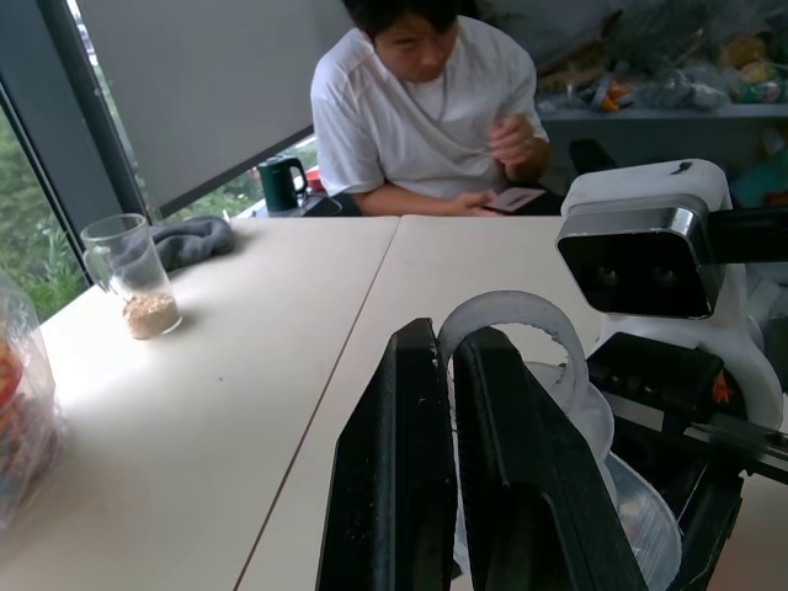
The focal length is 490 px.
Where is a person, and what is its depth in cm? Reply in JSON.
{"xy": [432, 99], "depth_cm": 94.4}
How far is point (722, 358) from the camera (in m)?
0.148
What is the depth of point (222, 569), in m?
0.297
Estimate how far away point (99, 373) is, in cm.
47.0
